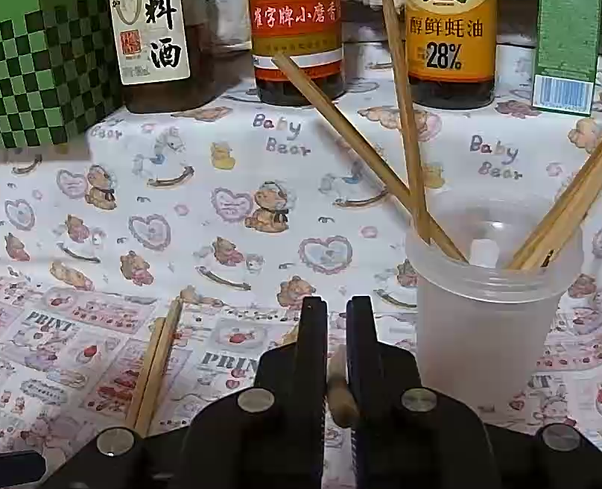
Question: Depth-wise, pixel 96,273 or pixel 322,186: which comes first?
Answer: Closer: pixel 322,186

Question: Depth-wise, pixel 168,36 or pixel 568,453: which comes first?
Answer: Closer: pixel 568,453

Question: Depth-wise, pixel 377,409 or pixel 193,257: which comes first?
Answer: Closer: pixel 377,409

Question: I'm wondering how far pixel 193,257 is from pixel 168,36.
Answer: It's about 15.9cm.

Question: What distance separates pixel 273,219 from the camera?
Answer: I'd estimate 30.5cm.

